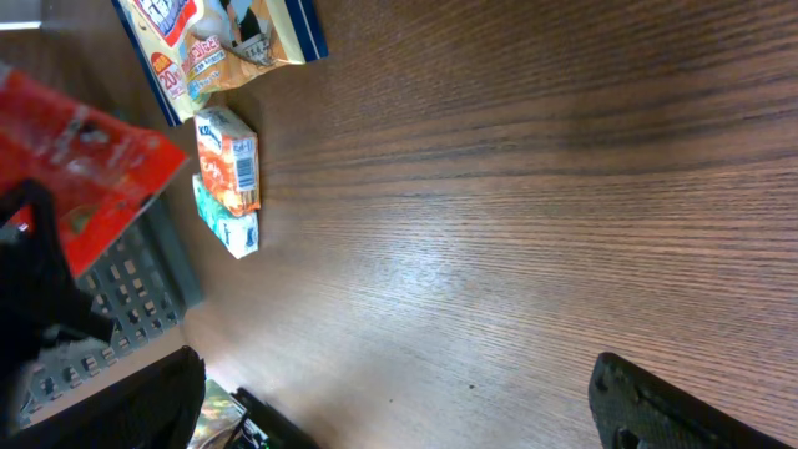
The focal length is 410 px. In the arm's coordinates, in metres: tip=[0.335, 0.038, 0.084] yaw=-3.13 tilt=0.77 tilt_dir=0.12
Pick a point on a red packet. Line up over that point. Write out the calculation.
Red packet: at (104, 162)
Spot straight below the gripper: (570, 230)
Gap right in the image ≈ -0.272 m
Gap up in the image ≈ -0.019 m (as if seen from straight overhead; perspective puts the point's pixel above the landing spot)
Image right, in the arm's axes = (cos(yaw), sin(yaw)) = (cos(-3.13), sin(-3.13)) = (-1.000, -0.012)
Image up, in the arm's axes = (-sin(yaw), cos(yaw)) = (0.012, -1.000)
Move = gap right × image right + gap up × image up = -0.272 × (-1.000, -0.012) + (-0.019) × (0.012, -1.000) = (0.272, 0.022) m
New position = tip + move = (0.335, 0.038) + (0.272, 0.022) = (0.607, 0.060) m
Distance to move = √(0.272² + 0.022²) = 0.273 m
Lined up before moving (within 0.02 m)? 0.273 ≥ 0.02, so no
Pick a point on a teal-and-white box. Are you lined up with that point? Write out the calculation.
Teal-and-white box: at (233, 228)
Spot straight below the gripper: (570, 230)
Gap right in the image ≈ -0.268 m
Gap up in the image ≈ -0.098 m
Image right, in the arm's axes = (cos(yaw), sin(yaw)) = (cos(-3.13), sin(-3.13)) = (-1.000, -0.012)
Image up, in the arm's axes = (-sin(yaw), cos(yaw)) = (0.012, -1.000)
Move = gap right × image right + gap up × image up = -0.268 × (-1.000, -0.012) + (-0.098) × (0.012, -1.000) = (0.267, 0.101) m
New position = tip + move = (0.335, 0.038) + (0.267, 0.101) = (0.602, 0.139) m
Distance to move = √(0.267² + 0.101²) = 0.285 m
Lined up (within 0.02 m)? 0.285 ≥ 0.02, so no
